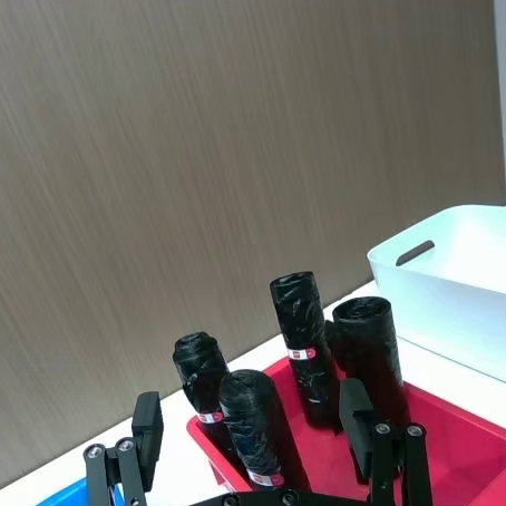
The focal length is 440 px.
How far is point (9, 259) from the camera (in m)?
0.487
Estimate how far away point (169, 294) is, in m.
0.581
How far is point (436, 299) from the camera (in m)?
0.477
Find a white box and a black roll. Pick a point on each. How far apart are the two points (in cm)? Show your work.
White box: at (492, 298), depth ≈ 41.1 cm
Black roll: at (256, 422), depth ≈ 29.0 cm
Offset across the image ≈ 23.9 cm
Depth offset = 41.1 - 29.0 = 12.1 cm
Distance = sqrt(offset across the image^2 + depth offset^2) = sqrt(23.9^2 + 12.1^2) = 26.8 cm
